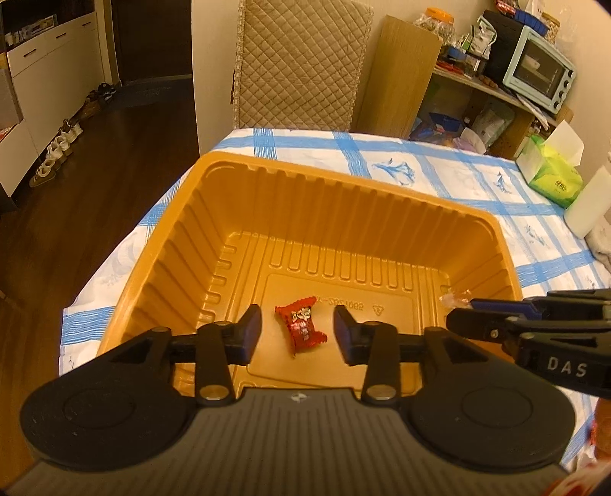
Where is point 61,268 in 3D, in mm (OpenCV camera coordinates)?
(-1079, 124, 959)

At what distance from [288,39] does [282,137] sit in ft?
2.031

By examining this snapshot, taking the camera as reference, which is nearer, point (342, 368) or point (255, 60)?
point (342, 368)

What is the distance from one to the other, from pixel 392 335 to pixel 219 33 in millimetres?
1139

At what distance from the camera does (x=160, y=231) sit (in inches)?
6.52

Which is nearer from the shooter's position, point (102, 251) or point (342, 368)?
point (342, 368)

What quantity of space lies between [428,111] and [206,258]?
1.232 m

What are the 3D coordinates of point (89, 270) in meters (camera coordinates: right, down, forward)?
(-0.904, 0.126, 0.984)

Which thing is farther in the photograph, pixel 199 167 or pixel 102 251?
pixel 102 251

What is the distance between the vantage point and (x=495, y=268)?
19.7 cm

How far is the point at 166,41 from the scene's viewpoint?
1903mm

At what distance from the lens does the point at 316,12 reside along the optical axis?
0.672 m

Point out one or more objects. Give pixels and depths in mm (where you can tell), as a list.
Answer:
- white bottle (587, 202)
- tabletop (459, 172): 378 mm
- red wrapped candy (301, 324): 187 mm
- orange plastic tray (214, 214): 224 mm
- green tissue box (555, 178)

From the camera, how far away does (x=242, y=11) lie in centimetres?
62.5

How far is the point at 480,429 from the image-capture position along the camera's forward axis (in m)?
0.040

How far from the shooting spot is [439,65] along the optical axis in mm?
695

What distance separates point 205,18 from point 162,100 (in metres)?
1.443

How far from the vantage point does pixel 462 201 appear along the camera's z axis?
33.6 cm
